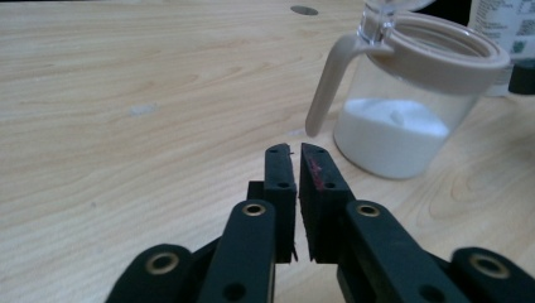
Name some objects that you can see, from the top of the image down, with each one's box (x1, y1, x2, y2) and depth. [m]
- black plastic part: [344, 201, 468, 303]; 0.063 m
- black plastic part: [106, 244, 194, 303]; 0.064 m
- black plastic part: [449, 247, 535, 303]; 0.063 m

